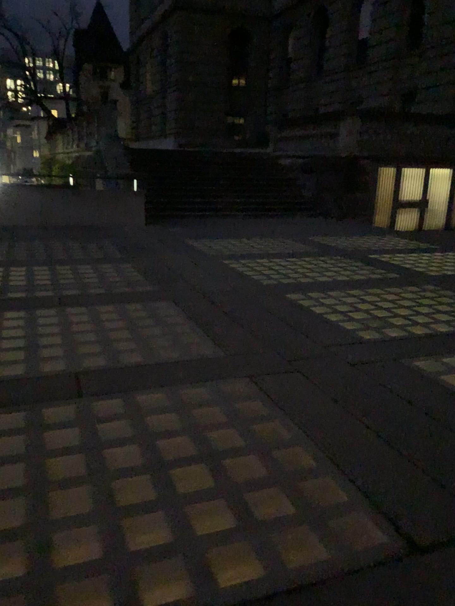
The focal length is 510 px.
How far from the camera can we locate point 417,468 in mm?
2510

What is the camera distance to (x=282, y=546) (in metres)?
1.96

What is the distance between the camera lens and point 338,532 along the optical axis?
2.05m

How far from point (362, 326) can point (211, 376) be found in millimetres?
1898

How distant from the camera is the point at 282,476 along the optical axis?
241 centimetres

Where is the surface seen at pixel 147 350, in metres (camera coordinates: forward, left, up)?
(3.92, 0.62, -0.42)

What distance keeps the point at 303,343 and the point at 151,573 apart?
8.80 ft

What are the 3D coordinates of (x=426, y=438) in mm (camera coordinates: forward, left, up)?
(2803, -1110, -787)

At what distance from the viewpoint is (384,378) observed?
359cm

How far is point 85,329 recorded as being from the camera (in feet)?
14.1

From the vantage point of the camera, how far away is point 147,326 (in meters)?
4.46

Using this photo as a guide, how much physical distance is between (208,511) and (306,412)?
43.0 inches

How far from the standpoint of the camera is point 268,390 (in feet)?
10.9

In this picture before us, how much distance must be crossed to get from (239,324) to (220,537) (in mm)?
2739

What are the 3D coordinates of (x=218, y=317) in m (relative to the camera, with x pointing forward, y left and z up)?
(4.82, 0.08, -0.20)

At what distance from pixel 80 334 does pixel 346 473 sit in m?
2.56

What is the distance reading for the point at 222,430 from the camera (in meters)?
2.79
